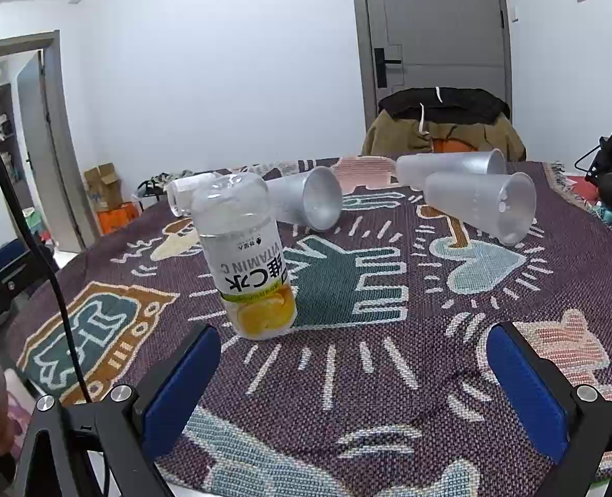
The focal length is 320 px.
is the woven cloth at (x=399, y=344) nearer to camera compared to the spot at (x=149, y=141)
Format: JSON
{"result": true}
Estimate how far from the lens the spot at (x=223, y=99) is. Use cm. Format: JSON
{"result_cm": 183.4}
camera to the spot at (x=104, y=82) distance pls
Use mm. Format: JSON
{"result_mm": 1934}
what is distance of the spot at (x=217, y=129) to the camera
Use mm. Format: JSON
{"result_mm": 1949}
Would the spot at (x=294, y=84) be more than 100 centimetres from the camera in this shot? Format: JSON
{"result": true}
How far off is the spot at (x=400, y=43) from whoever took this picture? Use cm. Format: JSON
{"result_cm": 143.1}
